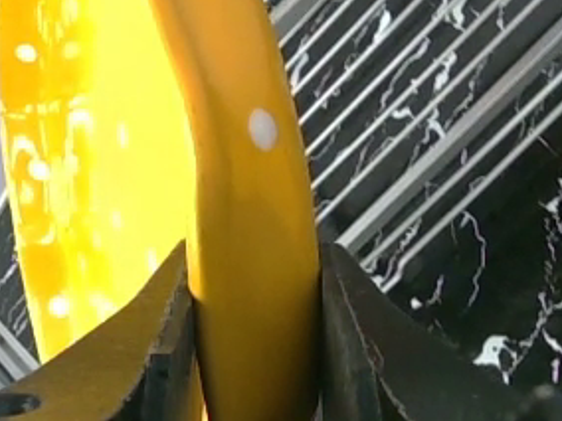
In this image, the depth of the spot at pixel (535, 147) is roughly forty-five centimetres.
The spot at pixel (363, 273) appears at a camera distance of twelve centimetres.
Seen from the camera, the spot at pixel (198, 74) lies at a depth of eleven centimetres.
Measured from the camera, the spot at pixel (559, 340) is forty-one centimetres away.
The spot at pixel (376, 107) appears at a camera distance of fifty-four centimetres.
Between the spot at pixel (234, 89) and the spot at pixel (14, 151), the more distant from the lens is the spot at pixel (14, 151).
